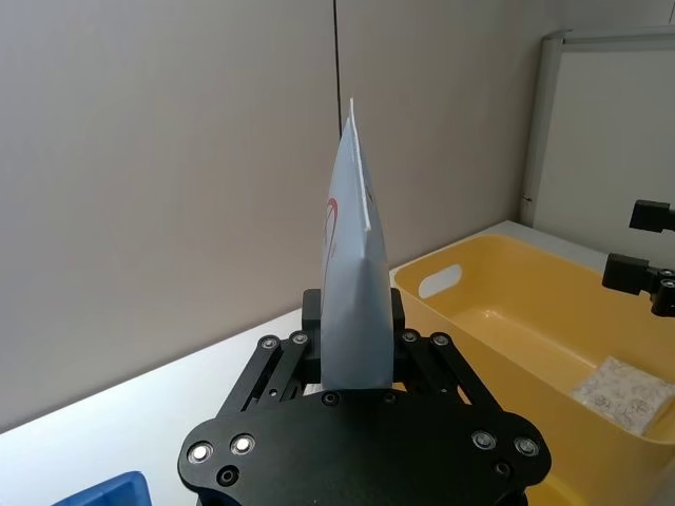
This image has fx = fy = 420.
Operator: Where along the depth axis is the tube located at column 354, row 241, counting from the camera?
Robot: It's about 123mm away.
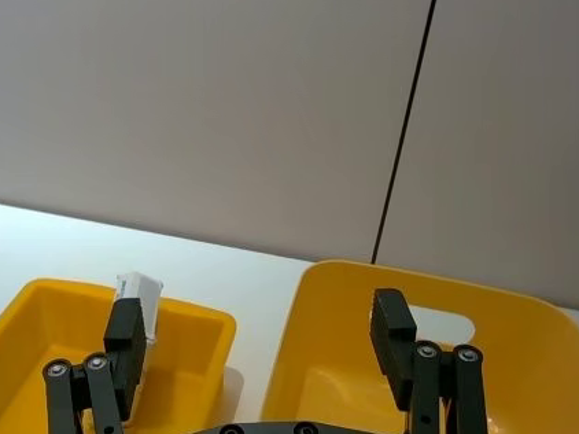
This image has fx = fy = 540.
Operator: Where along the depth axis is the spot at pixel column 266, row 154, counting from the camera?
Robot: It's about 546mm away.
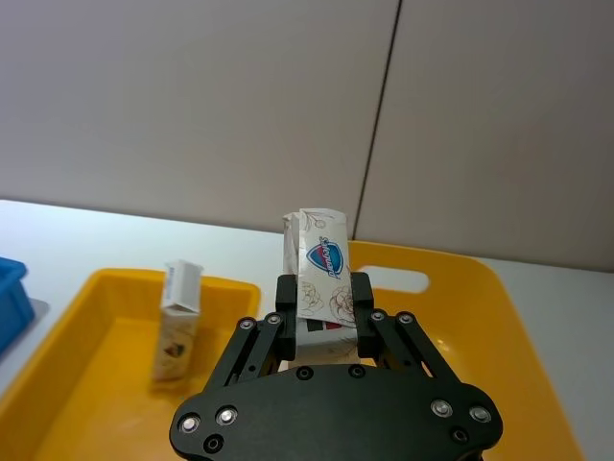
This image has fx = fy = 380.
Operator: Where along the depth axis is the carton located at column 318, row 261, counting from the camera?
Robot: It's about 158mm away.
